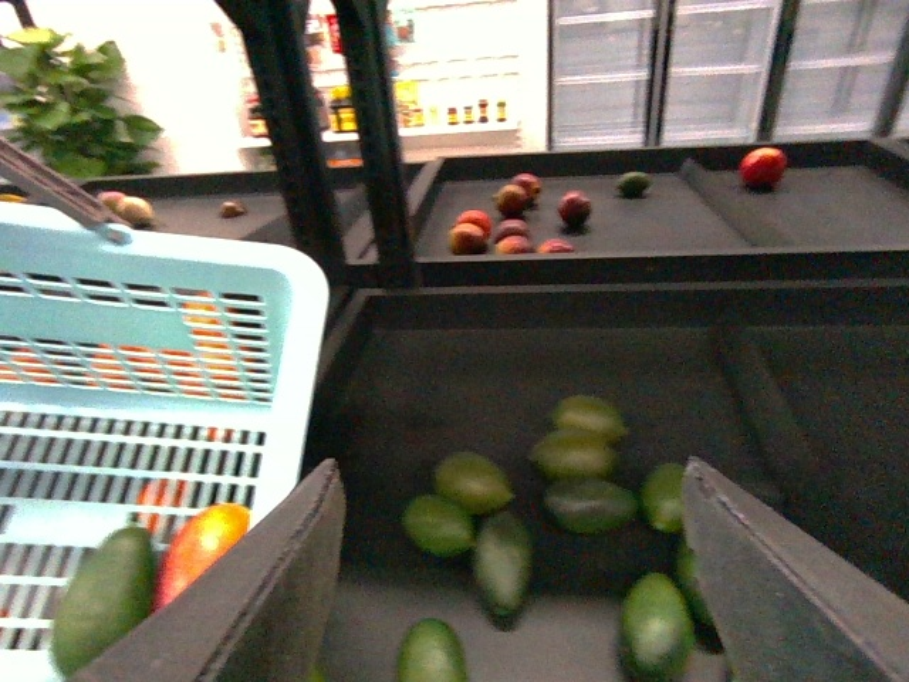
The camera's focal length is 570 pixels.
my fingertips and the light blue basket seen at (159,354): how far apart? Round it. 0.40 m.
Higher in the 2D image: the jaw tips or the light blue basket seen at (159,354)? The light blue basket seen at (159,354).
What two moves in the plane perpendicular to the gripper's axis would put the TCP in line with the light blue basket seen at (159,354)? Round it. Left: 0.23 m / down: 0.15 m.
